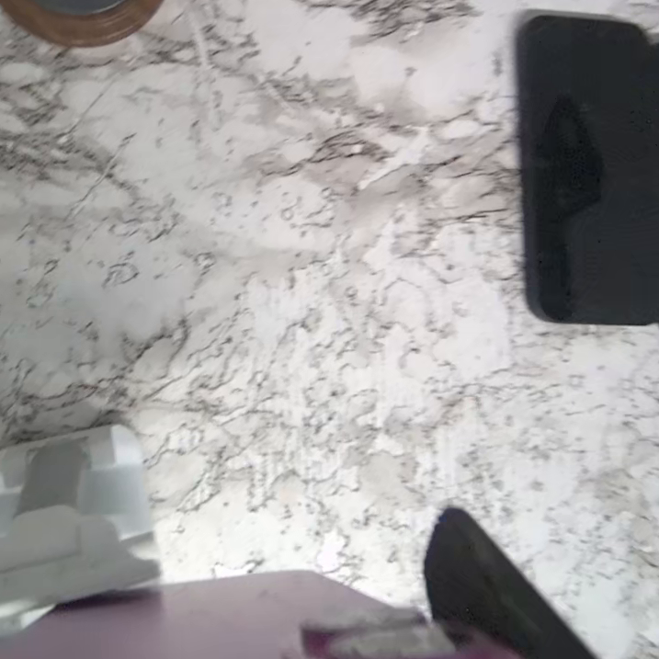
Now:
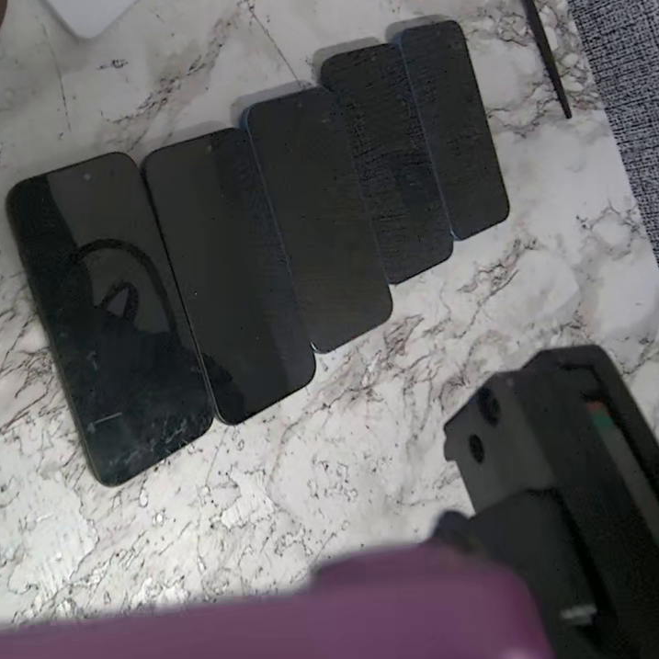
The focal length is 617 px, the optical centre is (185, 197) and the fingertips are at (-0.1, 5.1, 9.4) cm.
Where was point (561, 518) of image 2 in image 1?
out of view
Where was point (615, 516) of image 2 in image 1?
out of view
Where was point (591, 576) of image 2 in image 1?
out of view
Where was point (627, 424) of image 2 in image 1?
out of view
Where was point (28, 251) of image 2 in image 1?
[525, 81]
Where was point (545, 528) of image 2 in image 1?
out of view
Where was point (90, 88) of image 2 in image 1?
out of view
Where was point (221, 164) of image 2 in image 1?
out of view
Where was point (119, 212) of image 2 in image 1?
[621, 81]
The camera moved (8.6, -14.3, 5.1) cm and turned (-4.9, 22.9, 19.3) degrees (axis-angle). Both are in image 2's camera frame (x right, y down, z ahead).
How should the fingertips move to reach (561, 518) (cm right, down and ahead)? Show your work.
Same point in image 1: out of view, so can't triangulate
Estimated depth ≈ 11.8 cm
Right of the camera ≈ 7.2 cm
Down from the camera ≈ 5.7 cm
Offset = (right, down, depth) - fingertips = (7.2, 5.7, 11.8) - (-0.1, 5.1, 9.4) = (7.3, 0.6, 2.4) cm
Is that point where the fingertips would close? no
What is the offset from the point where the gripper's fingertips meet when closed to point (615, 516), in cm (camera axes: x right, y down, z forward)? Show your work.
Same point in image 1: out of view, so can't triangulate
Estimated depth ≈ 11.6 cm
Right of the camera ≈ 8.1 cm
Down from the camera ≈ 5.6 cm
Offset = (right, down, depth) - fingertips = (8.1, 5.6, 11.6) - (-0.1, 5.1, 9.4) = (8.2, 0.5, 2.2) cm
Is that point where the fingertips would close? no
